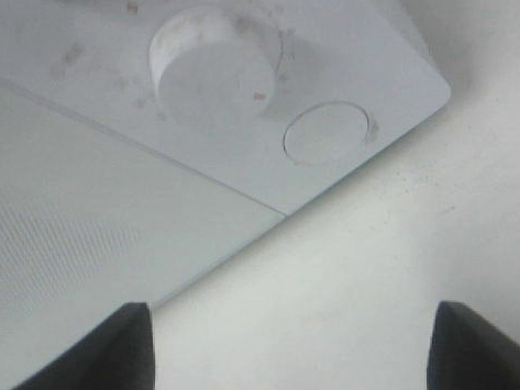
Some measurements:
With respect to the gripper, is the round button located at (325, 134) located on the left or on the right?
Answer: Right
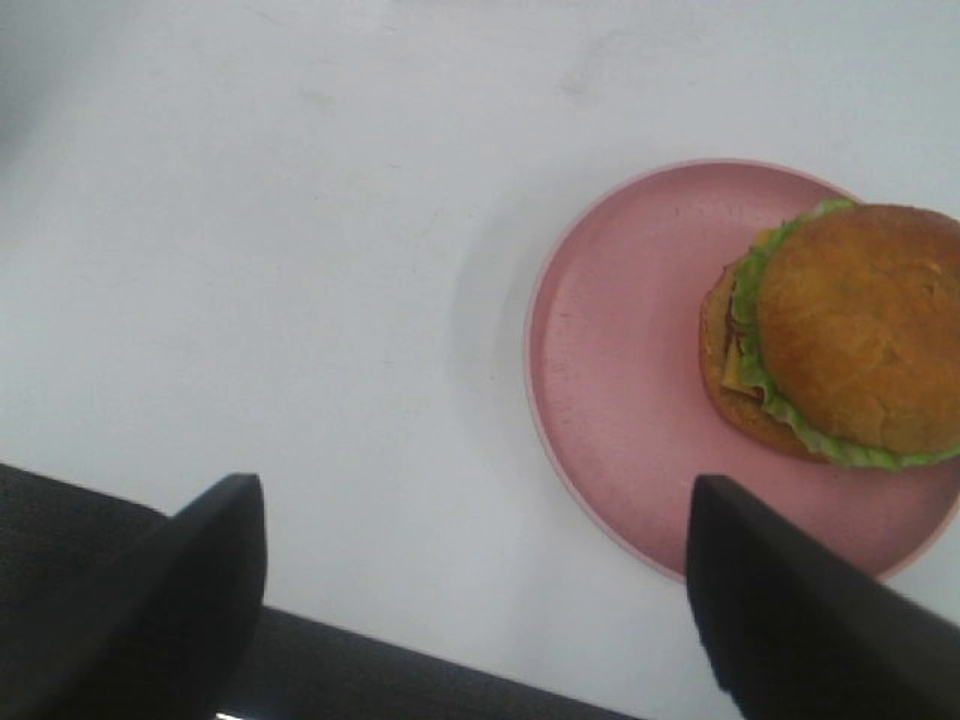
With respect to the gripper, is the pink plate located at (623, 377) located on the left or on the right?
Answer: Right
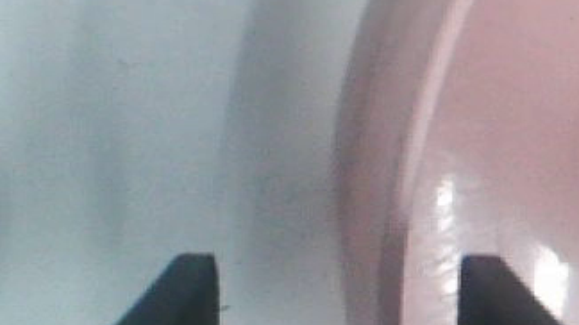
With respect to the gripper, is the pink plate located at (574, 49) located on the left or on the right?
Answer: Right
